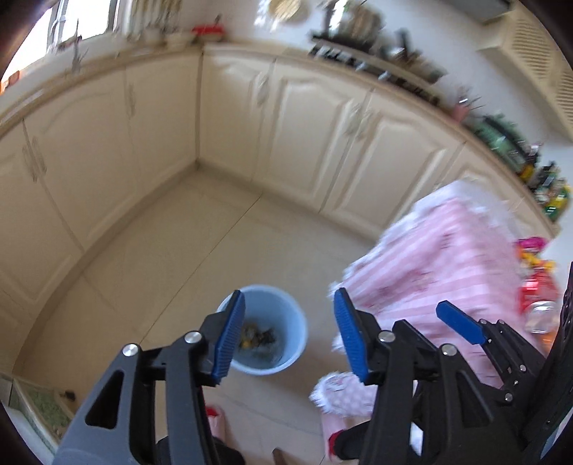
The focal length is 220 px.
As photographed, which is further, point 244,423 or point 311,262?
point 311,262

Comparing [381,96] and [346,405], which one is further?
[381,96]

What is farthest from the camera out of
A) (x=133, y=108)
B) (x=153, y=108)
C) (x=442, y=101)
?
(x=442, y=101)

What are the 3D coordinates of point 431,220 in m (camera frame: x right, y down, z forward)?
(0.222, -0.030, 0.293)

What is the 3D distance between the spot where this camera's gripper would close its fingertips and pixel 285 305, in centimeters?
49.9

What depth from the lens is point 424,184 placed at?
0.772m

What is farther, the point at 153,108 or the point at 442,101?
the point at 442,101

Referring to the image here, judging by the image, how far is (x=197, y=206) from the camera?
3.552 ft

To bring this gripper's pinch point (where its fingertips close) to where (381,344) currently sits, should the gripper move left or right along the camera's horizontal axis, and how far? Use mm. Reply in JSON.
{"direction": "right", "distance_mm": 35}

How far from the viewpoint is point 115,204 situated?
0.765 metres

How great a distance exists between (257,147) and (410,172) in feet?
2.334

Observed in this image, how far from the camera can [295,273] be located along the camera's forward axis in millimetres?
962

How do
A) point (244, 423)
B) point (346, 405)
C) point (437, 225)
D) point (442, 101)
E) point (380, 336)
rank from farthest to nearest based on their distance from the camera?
point (442, 101)
point (244, 423)
point (346, 405)
point (437, 225)
point (380, 336)

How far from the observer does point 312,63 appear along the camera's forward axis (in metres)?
0.631

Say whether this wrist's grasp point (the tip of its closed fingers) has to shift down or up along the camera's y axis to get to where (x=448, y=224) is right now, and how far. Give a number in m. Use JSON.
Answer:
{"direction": "up", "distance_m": 0.055}

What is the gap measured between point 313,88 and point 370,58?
0.291m

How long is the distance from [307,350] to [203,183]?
103.8 centimetres

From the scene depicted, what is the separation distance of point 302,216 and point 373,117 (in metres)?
0.647

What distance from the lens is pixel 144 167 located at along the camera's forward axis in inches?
33.26

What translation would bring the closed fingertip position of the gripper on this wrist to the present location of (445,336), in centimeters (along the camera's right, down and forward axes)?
(20.6, 9.3, 8.3)

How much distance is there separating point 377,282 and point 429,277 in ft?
0.351

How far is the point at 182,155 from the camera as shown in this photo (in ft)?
3.500

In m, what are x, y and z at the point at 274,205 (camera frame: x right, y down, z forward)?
(-0.076, -0.189, 1.204)

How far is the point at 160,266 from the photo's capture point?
0.827m

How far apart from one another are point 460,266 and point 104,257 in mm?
1200

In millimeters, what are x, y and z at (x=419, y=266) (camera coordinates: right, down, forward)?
(198, 41, 290)

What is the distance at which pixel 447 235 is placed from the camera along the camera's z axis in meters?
0.247
